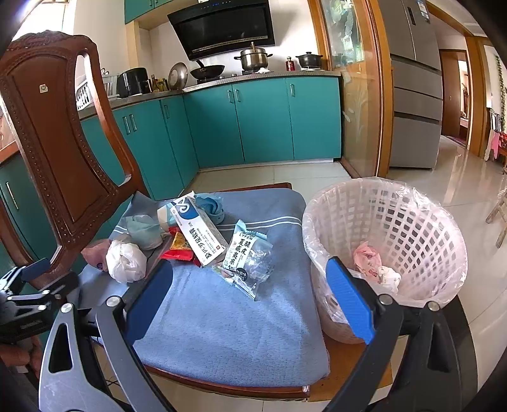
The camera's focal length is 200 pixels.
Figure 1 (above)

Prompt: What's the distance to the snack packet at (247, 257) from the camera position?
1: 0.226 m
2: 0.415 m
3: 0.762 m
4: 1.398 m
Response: 1

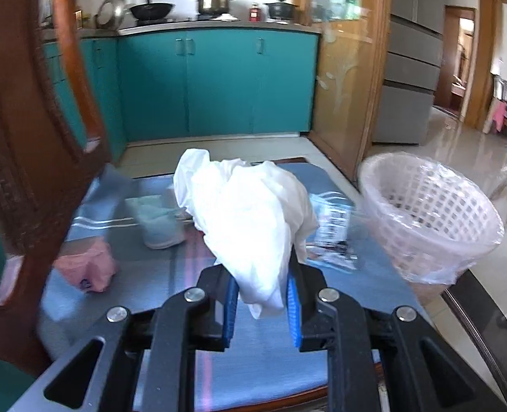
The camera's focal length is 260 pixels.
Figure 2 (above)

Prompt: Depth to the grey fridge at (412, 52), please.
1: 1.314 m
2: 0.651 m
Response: 1

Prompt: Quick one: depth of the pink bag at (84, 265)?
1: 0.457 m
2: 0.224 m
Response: 2

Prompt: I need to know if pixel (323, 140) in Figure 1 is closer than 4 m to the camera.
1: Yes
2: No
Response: 1

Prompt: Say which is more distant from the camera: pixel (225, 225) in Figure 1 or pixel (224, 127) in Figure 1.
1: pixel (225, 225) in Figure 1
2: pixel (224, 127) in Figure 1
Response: 2

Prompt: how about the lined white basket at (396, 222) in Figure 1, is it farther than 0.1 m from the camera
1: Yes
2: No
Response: 1

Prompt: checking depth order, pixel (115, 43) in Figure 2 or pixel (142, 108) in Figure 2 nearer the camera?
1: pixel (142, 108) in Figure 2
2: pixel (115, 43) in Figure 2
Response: 2

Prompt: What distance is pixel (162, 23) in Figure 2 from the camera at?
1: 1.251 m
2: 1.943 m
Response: 1

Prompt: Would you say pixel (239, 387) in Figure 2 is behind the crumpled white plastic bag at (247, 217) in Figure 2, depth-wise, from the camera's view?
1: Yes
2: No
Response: 1

